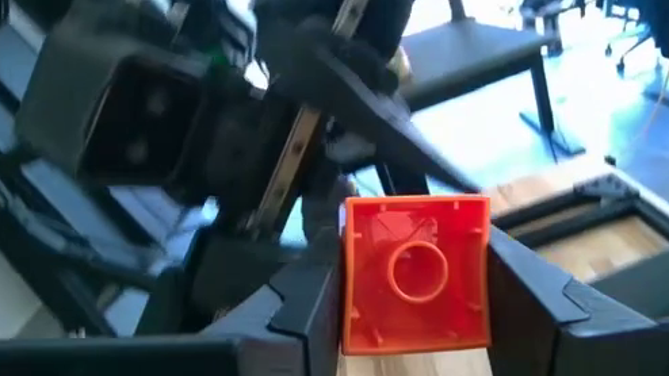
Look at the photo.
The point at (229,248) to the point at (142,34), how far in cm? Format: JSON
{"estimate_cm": 8.3}
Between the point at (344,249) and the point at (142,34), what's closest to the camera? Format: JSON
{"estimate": "point at (344,249)"}
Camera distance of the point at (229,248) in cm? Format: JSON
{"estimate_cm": 17.6}
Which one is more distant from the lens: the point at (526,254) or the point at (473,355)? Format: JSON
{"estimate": "point at (473,355)"}
